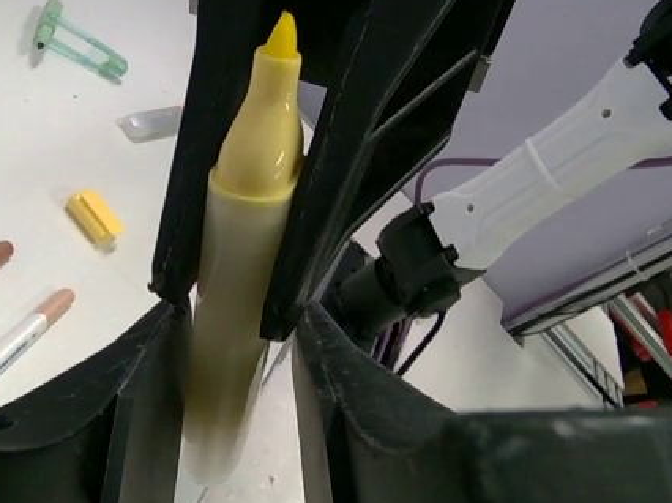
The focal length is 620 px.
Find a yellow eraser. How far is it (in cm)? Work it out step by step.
Position in the image: (87, 207)
Opposite edges: (76, 194), (114, 240)
Apparent size = √((114 - 76)² + (240 - 194)²) = 60 px
Real size ≈ 4.4 cm
Depth = focal length · real size / apparent size = 620 · 4.4 / 60 = 45.5 cm
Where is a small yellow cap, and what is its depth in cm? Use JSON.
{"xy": [280, 46], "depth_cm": 9.5}
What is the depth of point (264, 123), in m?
0.10
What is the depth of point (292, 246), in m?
0.10
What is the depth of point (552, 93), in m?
0.72
